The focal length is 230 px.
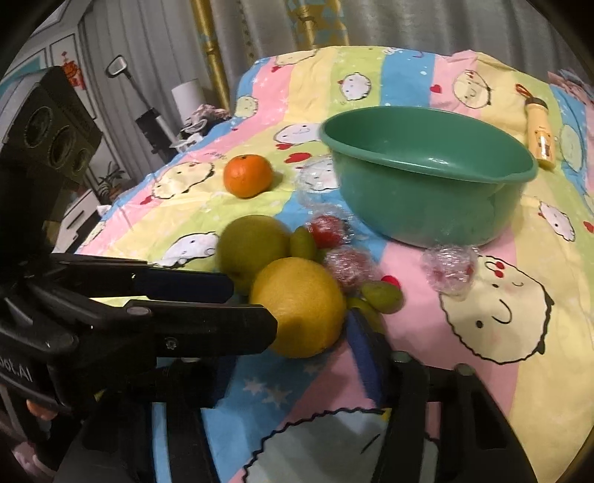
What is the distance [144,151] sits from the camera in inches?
58.46

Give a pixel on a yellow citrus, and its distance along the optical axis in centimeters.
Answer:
(300,307), 10.4 centimeters

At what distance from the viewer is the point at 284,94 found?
51.5 centimetres

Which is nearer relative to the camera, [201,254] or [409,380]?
[409,380]

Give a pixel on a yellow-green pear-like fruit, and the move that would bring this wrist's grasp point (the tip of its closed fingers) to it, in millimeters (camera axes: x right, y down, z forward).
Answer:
(253, 249), offset (-27, -40, 11)

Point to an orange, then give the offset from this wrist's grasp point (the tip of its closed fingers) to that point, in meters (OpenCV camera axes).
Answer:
[248,174], offset (-0.056, -0.129, 0.124)

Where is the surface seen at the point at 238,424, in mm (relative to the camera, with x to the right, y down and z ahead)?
(-31, 94, 98)

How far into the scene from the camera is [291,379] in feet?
0.375

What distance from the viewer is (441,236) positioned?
129mm

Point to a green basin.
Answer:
(427, 174)

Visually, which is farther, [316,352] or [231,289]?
[231,289]

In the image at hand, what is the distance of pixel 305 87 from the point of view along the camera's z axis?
1.576 feet

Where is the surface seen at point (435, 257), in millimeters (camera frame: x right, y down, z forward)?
(94, 2, 133)

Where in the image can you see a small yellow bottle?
(539, 136)

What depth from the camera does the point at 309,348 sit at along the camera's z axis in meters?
0.105

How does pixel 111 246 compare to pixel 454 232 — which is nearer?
pixel 454 232

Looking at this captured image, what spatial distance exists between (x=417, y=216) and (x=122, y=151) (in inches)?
99.51

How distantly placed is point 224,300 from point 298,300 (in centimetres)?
5.3

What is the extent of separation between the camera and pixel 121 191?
1755 millimetres

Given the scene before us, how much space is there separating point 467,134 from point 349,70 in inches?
14.85

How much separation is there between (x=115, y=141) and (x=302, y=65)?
2202 millimetres

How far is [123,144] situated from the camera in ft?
5.025
